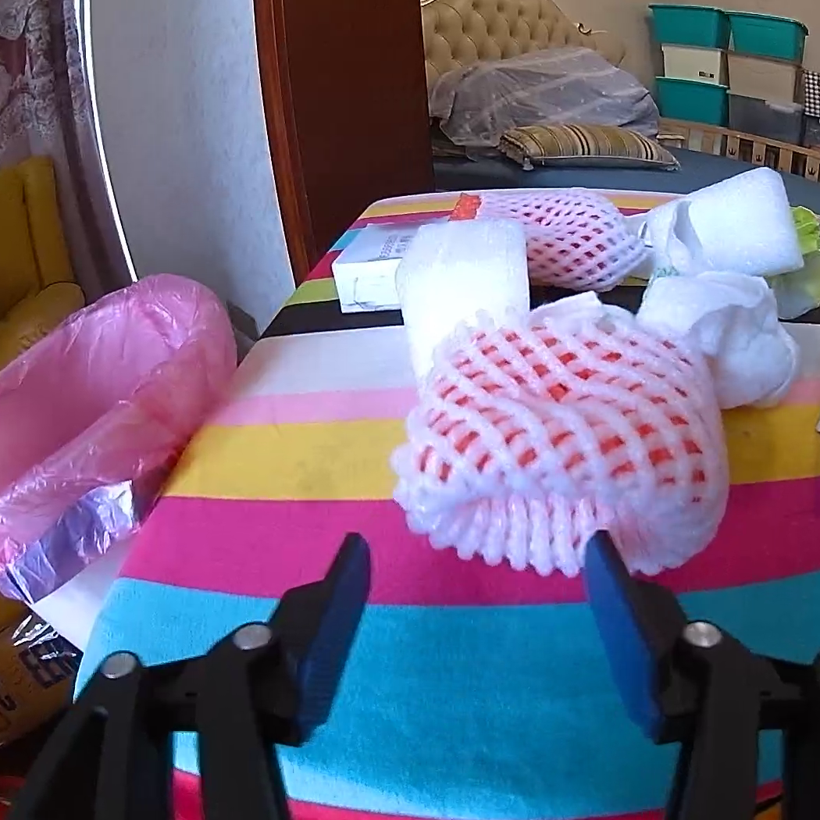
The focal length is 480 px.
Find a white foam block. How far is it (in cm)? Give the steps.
Location: (461, 269)
Opposite edges: (401, 308), (529, 285)
Apparent size = sqrt((529 - 401)**2 + (308 - 285)**2) = 130 px
Real size ~ 5.3 cm
Depth = focal length * real size / apparent size = 480 * 5.3 / 130 = 19.6 cm
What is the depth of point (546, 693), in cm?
11.3
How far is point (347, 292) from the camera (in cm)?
27.8
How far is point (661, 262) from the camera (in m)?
0.25
